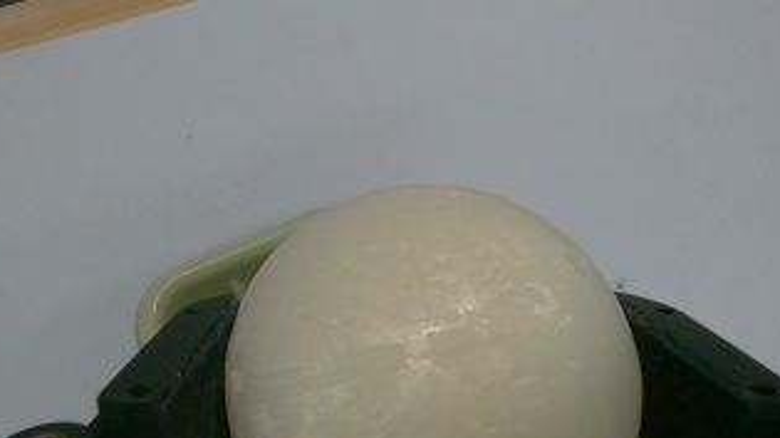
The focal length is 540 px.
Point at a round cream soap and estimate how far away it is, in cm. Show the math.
Pixel: (434, 367)
Edges: (229, 390), (640, 390)
Size in pixels = 640 - 229 = 411 px
True size ≈ 5.9 cm
Depth = focal length · true size / size in pixels = 540 · 5.9 / 411 = 7.8 cm
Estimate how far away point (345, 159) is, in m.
0.232
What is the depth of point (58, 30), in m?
0.270
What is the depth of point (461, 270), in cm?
7.6
